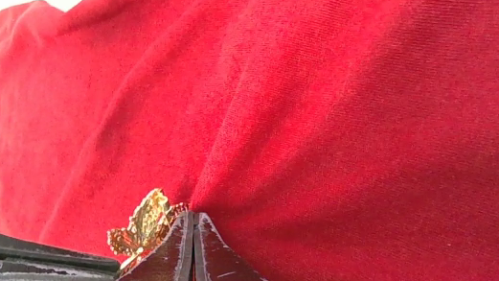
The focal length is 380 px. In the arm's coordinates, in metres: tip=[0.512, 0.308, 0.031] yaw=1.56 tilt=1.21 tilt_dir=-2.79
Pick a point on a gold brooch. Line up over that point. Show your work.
Gold brooch: at (150, 222)
Spot straight below the gripper: (198, 220)
Error right in the picture ≈ -0.006 m
Error up in the picture ≈ -0.001 m
Picture right, in the arm's axes = (cos(yaw), sin(yaw)) = (cos(1.56), sin(1.56)) = (0.011, 1.000)
Picture up, in the arm's axes = (-sin(yaw), cos(yaw)) = (-1.000, 0.011)
Move = error right × picture right + error up × picture up = -0.006 × (0.011, 1.000) + (-0.001) × (-1.000, 0.011) = (0.001, -0.006) m
New position = tip + move = (0.512, 0.308) + (0.001, -0.006) = (0.513, 0.302) m
Length of the move = √(0.001² + (-0.006)²) = 0.006 m
Already lined up (within 0.02 m)? 0.006 < 0.02, so yes
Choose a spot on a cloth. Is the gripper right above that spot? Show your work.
Cloth: at (304, 93)
Spot straight below the gripper: (198, 220)
Error right in the picture ≈ 0.051 m
Error up in the picture ≈ 0.039 m
Picture right, in the arm's axes = (cos(yaw), sin(yaw)) = (cos(1.56), sin(1.56)) = (0.011, 1.000)
Picture up, in the arm's axes = (-sin(yaw), cos(yaw)) = (-1.000, 0.011)
Move = error right × picture right + error up × picture up = 0.051 × (0.011, 1.000) + 0.039 × (-1.000, 0.011) = (-0.038, 0.051) m
New position = tip + move = (0.512, 0.308) + (-0.038, 0.051) = (0.474, 0.359) m
Length of the move = √((-0.038)² + 0.051²) = 0.064 m
Lined up (within 0.02 m)? 0.064 ≥ 0.02, so no
